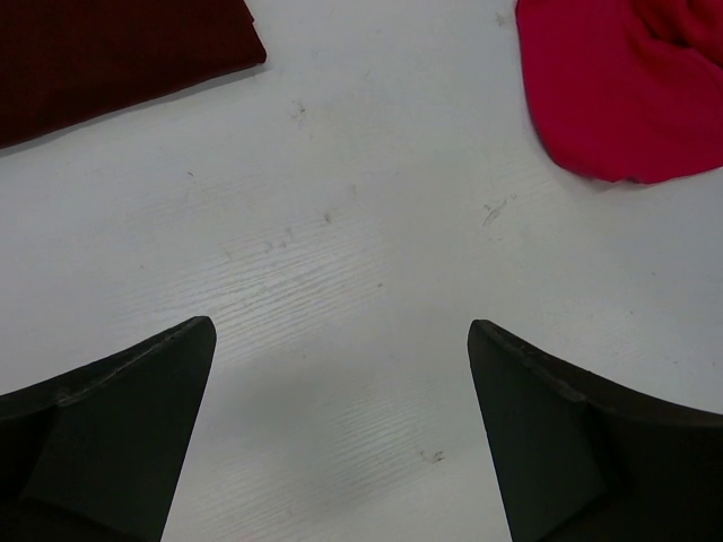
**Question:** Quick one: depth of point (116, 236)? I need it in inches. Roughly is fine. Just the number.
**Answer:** 12

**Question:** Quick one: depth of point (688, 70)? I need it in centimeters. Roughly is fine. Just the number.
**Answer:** 37

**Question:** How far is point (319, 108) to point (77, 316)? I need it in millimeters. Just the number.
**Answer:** 223

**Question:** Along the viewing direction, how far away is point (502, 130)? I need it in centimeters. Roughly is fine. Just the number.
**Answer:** 35

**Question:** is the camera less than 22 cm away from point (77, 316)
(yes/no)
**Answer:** no

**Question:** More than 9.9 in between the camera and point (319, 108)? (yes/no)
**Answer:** yes

